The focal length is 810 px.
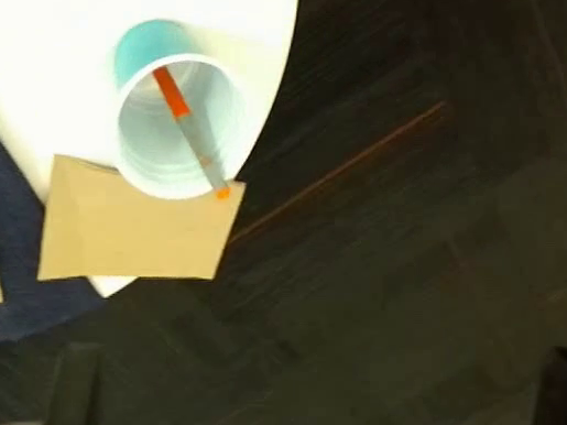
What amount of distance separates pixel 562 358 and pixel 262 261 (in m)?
1.531

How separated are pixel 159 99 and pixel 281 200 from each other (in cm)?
104.2

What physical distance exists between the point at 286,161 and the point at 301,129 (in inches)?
2.72

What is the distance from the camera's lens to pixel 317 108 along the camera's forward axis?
1.530 metres

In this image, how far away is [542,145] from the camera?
1731 millimetres

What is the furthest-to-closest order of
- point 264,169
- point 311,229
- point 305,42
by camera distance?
1. point 311,229
2. point 264,169
3. point 305,42

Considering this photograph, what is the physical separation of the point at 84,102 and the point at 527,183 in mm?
1339

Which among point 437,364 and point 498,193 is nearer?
point 498,193

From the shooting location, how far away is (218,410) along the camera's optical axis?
6.191 feet

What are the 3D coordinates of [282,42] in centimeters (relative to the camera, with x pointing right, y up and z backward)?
(-0.3, 12.7, -63.0)

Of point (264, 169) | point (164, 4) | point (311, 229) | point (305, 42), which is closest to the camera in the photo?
point (164, 4)

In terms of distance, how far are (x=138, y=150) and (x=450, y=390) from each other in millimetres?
1697

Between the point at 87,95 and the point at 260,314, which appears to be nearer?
the point at 87,95

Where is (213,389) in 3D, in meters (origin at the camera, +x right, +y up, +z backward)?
(-0.162, -0.410, -1.845)

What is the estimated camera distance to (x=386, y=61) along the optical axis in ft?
4.980

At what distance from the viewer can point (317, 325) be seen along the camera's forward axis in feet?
6.004

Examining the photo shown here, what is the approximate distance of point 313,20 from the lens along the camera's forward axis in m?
1.433

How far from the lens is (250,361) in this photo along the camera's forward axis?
72.06 inches

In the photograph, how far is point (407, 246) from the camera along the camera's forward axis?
1.774 metres

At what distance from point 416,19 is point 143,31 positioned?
0.997 metres

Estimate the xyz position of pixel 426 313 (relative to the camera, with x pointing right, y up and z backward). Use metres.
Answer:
(0.322, -0.234, -1.905)

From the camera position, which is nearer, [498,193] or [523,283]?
[498,193]

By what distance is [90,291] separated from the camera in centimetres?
69.1
